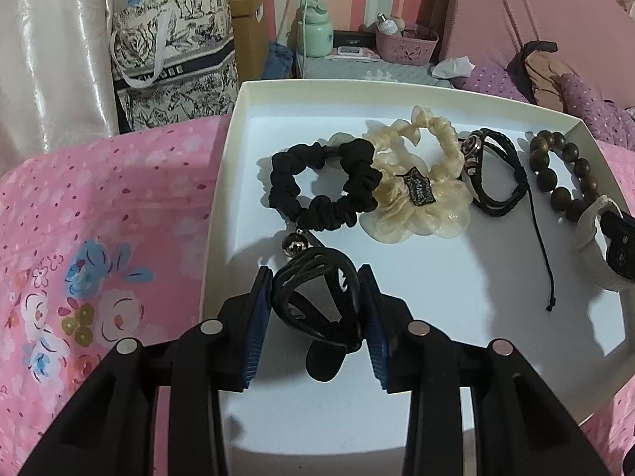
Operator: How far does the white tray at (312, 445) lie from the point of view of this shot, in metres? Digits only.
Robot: 0.100
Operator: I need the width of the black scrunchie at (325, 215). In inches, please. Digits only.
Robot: 2.4
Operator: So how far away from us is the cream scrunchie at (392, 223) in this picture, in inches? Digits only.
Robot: 5.9
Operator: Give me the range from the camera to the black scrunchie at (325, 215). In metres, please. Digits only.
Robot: 0.146
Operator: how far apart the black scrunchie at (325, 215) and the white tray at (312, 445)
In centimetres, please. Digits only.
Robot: 11.8
